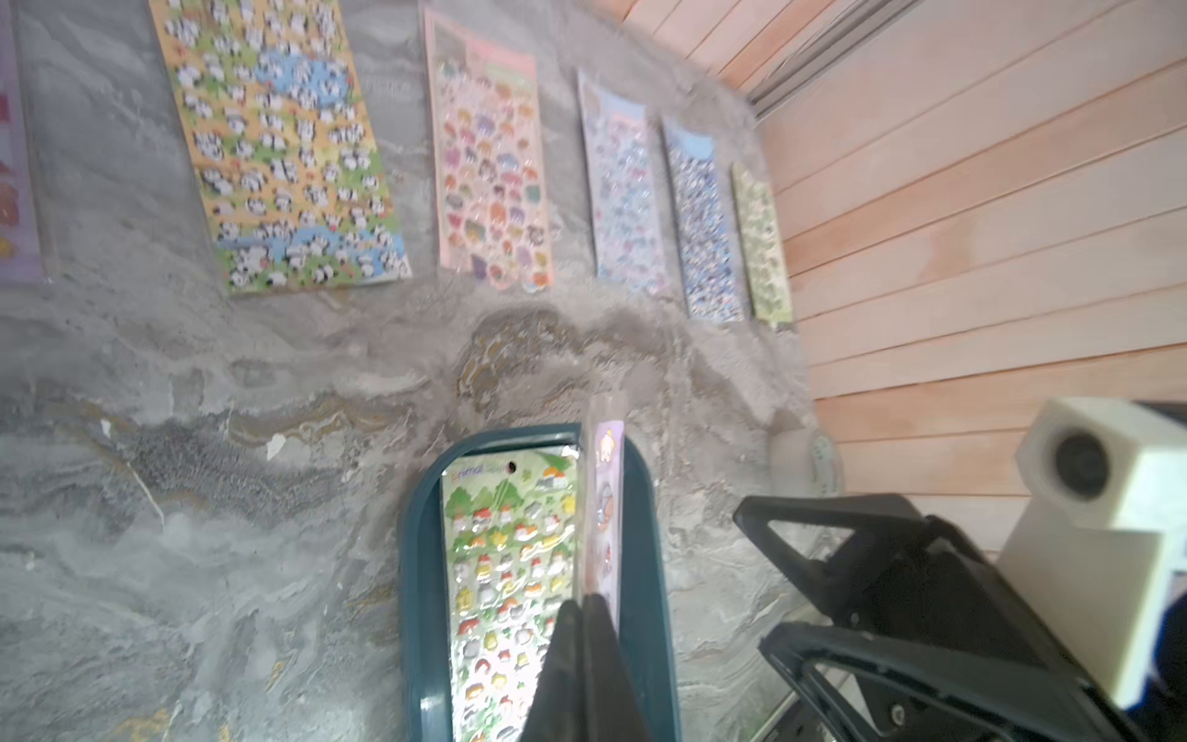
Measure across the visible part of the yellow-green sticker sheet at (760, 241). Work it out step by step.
Real span: about 19.8 cm
Edges: (748, 171), (776, 323)
Span in pixels = sqrt((776 - 748)^2 + (323 - 171)^2) = 155 px
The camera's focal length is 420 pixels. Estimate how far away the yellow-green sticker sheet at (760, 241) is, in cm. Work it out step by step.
Depth = focal length * real span / span in pixels = 420 * 19.8 / 155 = 53.7 cm
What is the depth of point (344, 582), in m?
0.227
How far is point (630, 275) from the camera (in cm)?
39.3
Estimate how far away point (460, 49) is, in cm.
32.1
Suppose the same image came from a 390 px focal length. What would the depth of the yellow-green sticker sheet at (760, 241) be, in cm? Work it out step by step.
Depth = focal length * real span / span in pixels = 390 * 19.8 / 155 = 49.8 cm
